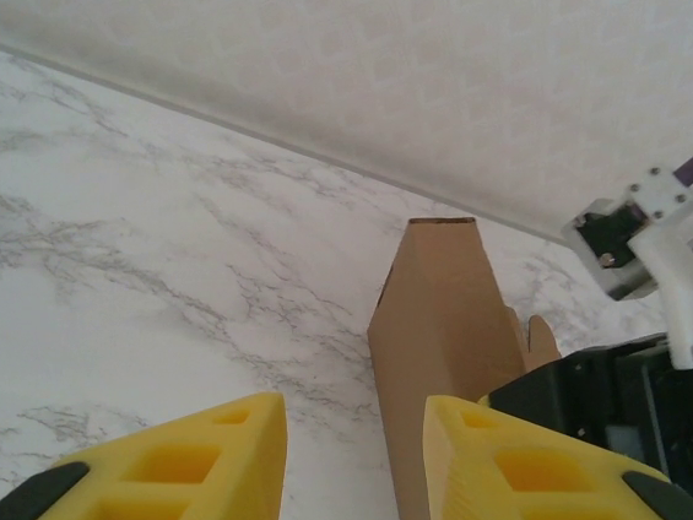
The box wall @ (440, 332) sits 11.2 inches from the camera.
The Euclidean distance from the point at (639, 6) to the box wall @ (440, 332) measures 16.5 inches.
Between the point at (438, 298) and the point at (212, 394), the one closer to the camera is the point at (438, 298).
The distance from the point at (389, 65) to the point at (455, 402) is 19.2 inches.
From the lens, the point at (60, 199) is about 15.3 inches away.
As the crow flies, the point at (212, 394) to the point at (60, 199) is 7.9 inches.
